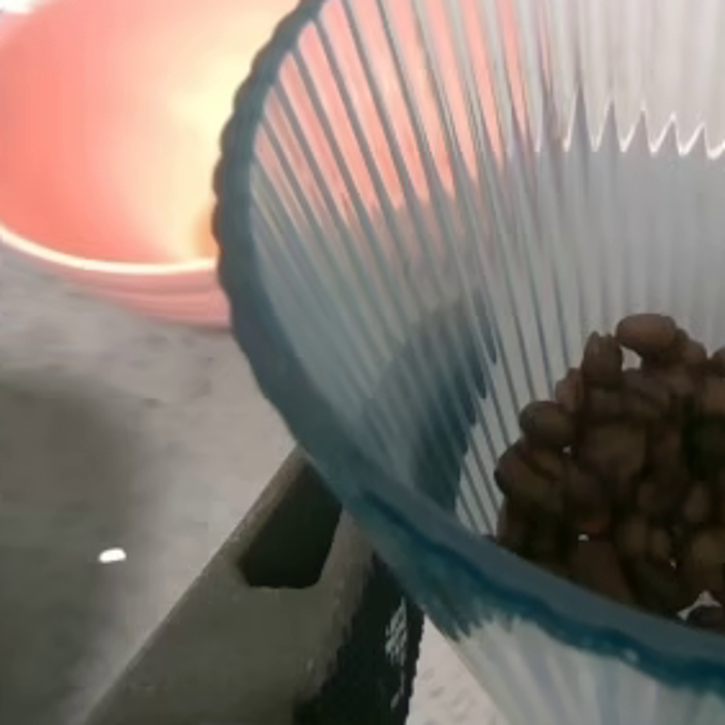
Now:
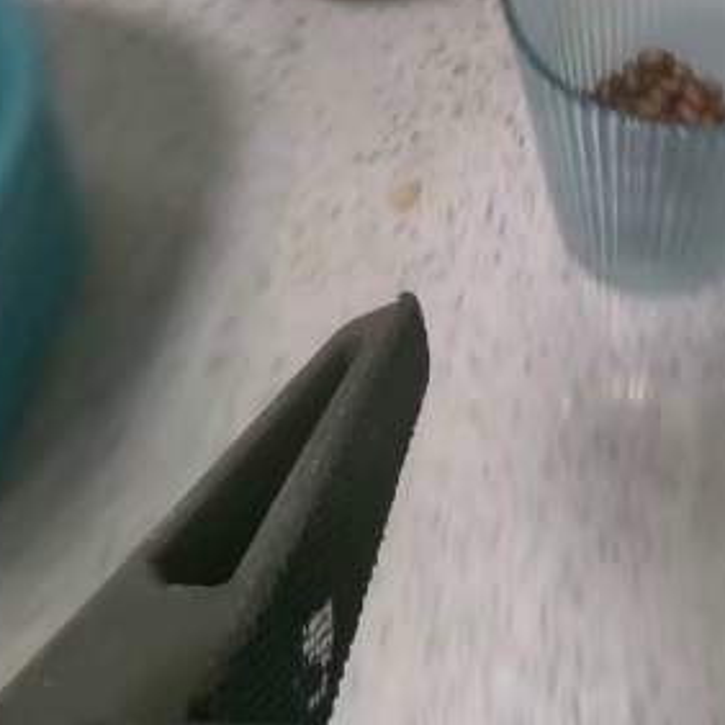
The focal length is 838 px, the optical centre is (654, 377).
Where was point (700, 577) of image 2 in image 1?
out of view
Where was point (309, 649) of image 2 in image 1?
on the gripper
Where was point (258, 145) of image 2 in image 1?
[169, 505]
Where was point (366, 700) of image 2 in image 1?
out of view
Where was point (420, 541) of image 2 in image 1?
out of view
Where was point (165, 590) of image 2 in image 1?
on the gripper
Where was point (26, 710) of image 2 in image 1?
on the gripper
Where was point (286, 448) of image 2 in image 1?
on the gripper
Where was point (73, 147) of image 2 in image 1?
out of view
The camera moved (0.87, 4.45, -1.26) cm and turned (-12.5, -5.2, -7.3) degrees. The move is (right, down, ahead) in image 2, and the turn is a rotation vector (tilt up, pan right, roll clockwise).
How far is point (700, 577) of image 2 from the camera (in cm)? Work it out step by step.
In image 1: out of view, so can't triangulate
Estimated depth ~ 25.9 cm
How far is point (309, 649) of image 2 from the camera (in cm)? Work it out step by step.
In image 1: it moves with the camera, so can't triangulate
Estimated depth ~ 8.3 cm
